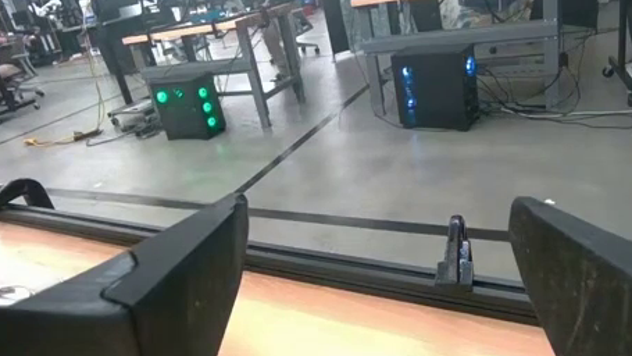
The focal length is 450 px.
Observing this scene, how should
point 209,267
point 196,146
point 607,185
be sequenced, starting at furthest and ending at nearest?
point 196,146 > point 607,185 > point 209,267

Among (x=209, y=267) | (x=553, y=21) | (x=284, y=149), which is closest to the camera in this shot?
(x=209, y=267)

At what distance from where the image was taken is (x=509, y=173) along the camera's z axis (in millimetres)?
2115

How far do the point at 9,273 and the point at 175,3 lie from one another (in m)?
3.332

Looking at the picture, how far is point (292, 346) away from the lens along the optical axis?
12.79 inches

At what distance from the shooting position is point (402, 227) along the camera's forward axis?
6.197 feet

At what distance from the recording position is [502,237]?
1707mm

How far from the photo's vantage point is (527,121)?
2.594 metres

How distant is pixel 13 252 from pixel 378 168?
2.033 metres

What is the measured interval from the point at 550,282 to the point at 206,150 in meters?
3.274

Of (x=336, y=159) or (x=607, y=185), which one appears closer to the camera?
(x=607, y=185)

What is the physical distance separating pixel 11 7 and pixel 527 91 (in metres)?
4.942

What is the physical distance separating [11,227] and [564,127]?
2.580m

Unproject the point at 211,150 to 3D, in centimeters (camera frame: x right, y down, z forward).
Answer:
(-73.0, -19.6, 322.3)

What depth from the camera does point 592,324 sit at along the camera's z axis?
0.251 ft

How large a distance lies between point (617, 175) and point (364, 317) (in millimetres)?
2036

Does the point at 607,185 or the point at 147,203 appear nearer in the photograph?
the point at 607,185

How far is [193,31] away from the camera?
10.076ft

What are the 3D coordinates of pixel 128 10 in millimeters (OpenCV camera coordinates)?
(-1506, -1351, 3624)

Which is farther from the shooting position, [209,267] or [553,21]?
[553,21]

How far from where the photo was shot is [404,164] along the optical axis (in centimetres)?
242.1

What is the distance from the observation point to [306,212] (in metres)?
2.167

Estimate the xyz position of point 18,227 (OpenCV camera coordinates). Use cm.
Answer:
(-38.8, 6.3, 61.3)
